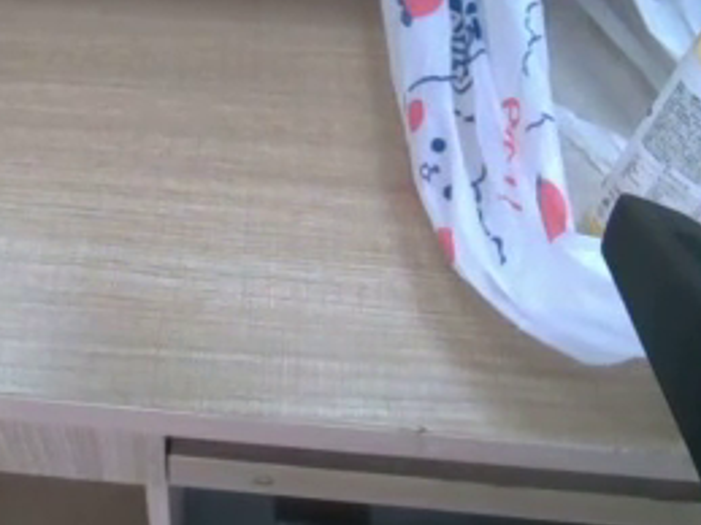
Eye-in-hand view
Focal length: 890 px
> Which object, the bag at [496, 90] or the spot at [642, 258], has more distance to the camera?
The bag at [496, 90] is farther.
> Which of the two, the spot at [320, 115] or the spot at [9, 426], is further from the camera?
The spot at [320, 115] is further.
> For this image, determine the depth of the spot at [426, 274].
Roughly 461 mm.
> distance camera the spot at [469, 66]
Its depth is about 458 mm.
